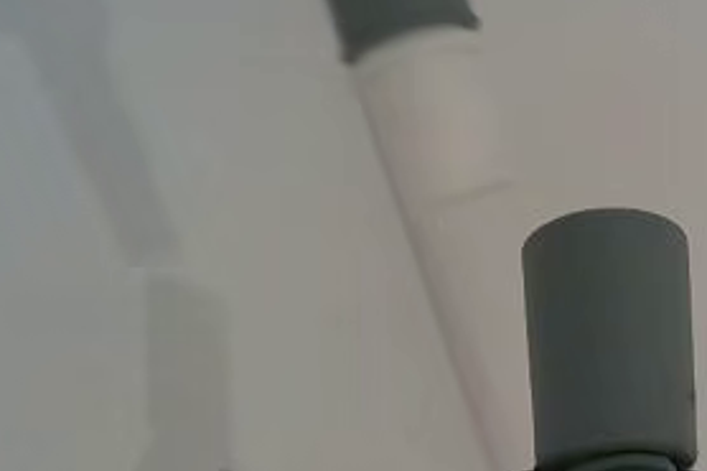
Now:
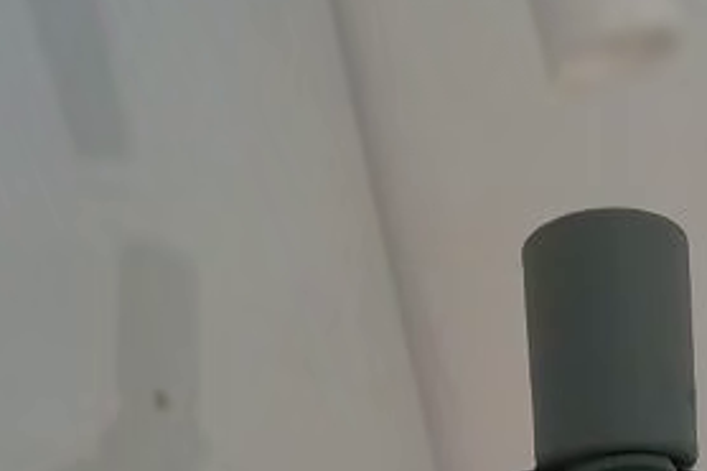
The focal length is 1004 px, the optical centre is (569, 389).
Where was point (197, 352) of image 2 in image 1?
[243, 440]
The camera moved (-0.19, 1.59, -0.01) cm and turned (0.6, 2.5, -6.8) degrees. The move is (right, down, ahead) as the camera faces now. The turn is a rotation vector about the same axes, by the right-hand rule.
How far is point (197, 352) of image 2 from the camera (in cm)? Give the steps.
Match in image 1: (243, 440)
Lens distortion: small
Corrected for the turn = (243, 440) rotated by (-0.6, -2.5, 6.8) degrees = (189, 409)
Shift in y = 409 − 352 = 57 px
Pixels from centre = 409 − 389 = 20 px
Depth = (focal length × move down − pixels from centre × move ahead) / shift = (1004 × 1.59 − 20 × (-0.01)) / 57 = (1596.36 − (-0.2)) / 57 = 1596.56 / 57 = 28.0 cm
